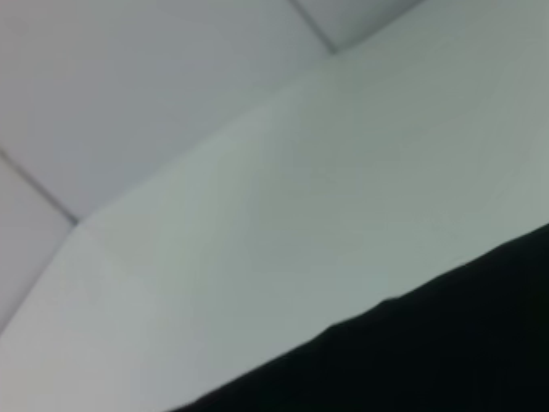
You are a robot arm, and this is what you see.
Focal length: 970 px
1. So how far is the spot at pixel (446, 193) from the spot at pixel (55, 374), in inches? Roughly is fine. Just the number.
16
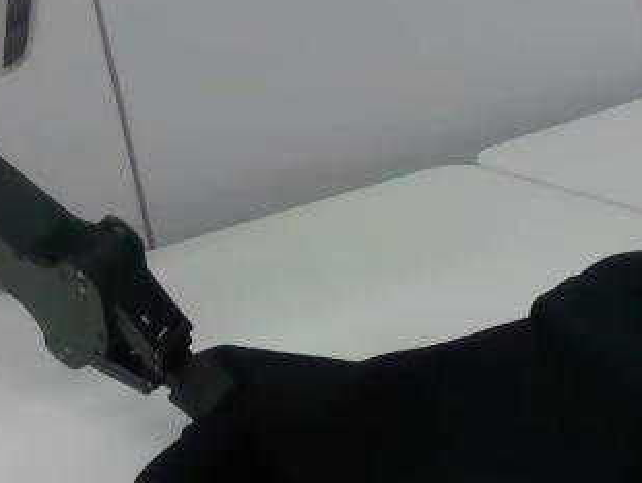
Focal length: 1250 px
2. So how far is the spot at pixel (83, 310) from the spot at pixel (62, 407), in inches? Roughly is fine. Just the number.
5
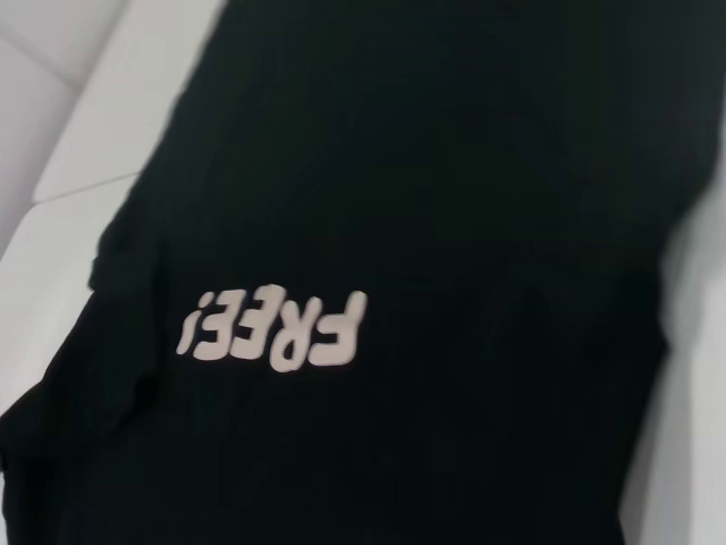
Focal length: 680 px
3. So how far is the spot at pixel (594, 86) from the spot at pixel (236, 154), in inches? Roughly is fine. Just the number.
12
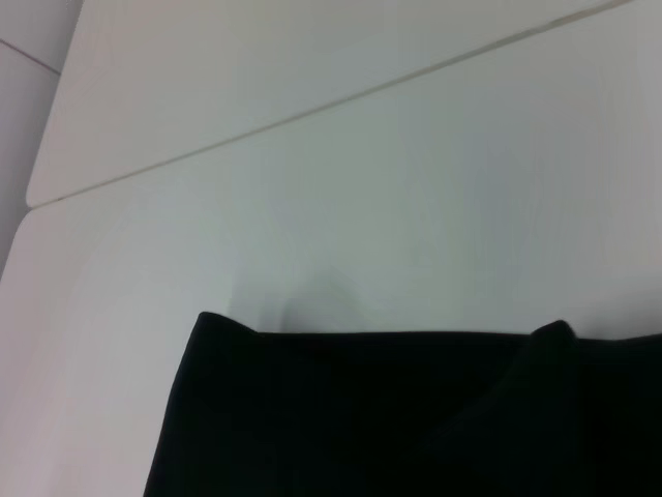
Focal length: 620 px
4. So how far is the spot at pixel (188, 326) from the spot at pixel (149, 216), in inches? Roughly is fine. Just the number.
5
